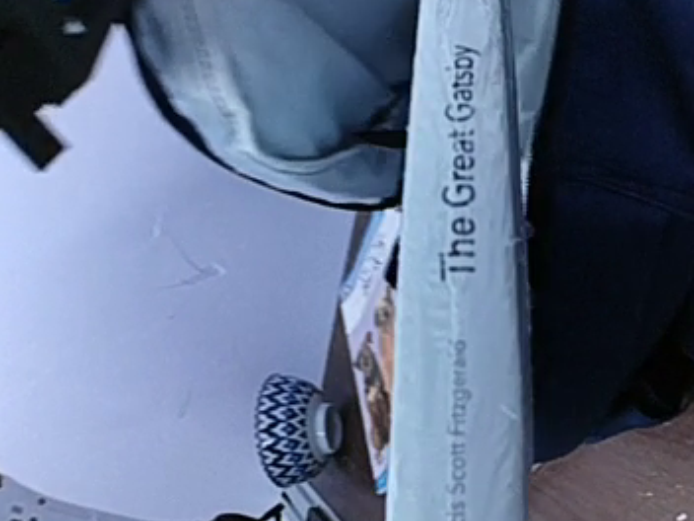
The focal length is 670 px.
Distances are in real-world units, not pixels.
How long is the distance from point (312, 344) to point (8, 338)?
1.170 feet

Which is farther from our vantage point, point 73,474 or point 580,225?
point 73,474

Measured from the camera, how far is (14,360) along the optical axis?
2.235 ft

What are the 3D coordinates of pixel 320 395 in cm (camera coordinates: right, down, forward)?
(-2.7, 13.3, 65.3)

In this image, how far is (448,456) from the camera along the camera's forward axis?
0.277 ft

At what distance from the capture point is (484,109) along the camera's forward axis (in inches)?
4.46

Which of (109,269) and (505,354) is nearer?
(505,354)

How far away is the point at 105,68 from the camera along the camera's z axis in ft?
2.312

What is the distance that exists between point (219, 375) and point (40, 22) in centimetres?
60.9

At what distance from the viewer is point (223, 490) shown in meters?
0.769

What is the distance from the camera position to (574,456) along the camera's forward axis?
347 millimetres

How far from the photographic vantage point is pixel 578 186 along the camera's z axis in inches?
8.23

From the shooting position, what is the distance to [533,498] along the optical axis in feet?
1.223

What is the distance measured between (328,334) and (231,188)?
0.207 metres

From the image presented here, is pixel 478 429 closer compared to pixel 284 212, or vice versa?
pixel 478 429

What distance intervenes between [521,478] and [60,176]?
2.328ft

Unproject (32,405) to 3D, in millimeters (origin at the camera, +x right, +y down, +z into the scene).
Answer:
(-359, 157, 690)

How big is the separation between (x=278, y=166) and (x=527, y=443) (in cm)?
22.9

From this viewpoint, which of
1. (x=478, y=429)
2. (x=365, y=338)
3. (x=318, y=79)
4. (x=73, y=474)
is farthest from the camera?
(x=73, y=474)

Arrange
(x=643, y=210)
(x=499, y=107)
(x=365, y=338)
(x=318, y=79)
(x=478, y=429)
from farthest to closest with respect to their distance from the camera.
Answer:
1. (x=365, y=338)
2. (x=318, y=79)
3. (x=643, y=210)
4. (x=499, y=107)
5. (x=478, y=429)

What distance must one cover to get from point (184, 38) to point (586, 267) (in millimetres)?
178

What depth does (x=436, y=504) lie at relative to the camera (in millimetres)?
82

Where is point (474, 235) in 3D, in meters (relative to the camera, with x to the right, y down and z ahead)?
(0.019, -0.004, 0.100)
